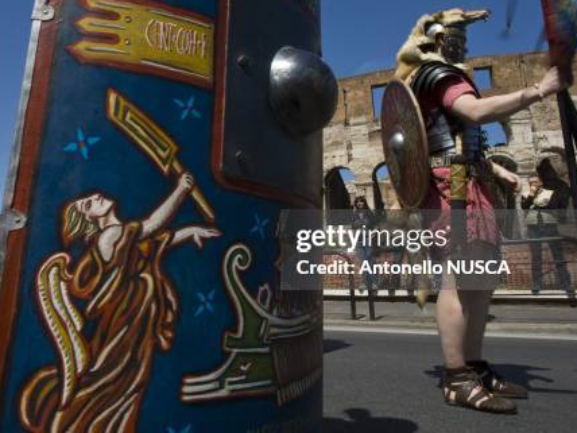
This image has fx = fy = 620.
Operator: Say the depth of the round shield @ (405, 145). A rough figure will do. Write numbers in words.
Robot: Three hundred four centimetres.
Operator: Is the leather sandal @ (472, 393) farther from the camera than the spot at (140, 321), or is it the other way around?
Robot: The leather sandal @ (472, 393).
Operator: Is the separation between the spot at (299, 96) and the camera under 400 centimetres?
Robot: Yes.
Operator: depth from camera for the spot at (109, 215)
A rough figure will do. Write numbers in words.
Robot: One hundred fifty-one centimetres.
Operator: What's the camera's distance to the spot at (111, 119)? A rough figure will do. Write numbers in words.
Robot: One hundred fifty-four centimetres.
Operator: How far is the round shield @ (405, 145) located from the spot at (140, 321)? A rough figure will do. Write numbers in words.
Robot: One hundred ninety-seven centimetres.
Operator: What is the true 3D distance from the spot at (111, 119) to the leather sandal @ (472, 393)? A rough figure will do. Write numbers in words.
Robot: Two hundred twenty-two centimetres.
